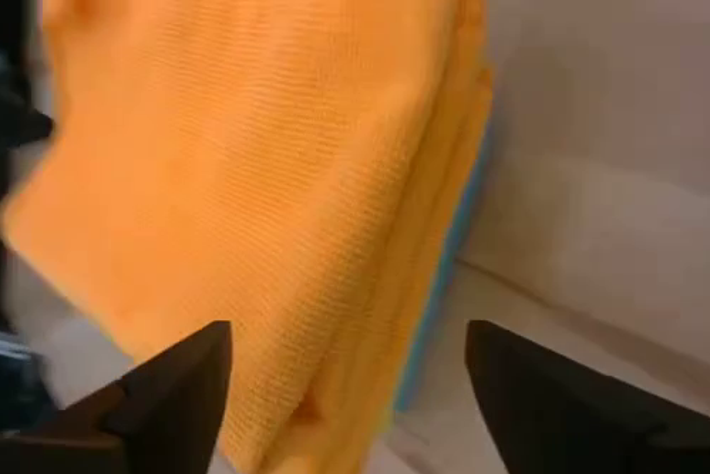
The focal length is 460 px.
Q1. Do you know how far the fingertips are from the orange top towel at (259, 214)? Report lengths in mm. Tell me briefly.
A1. Looks like 54 mm.

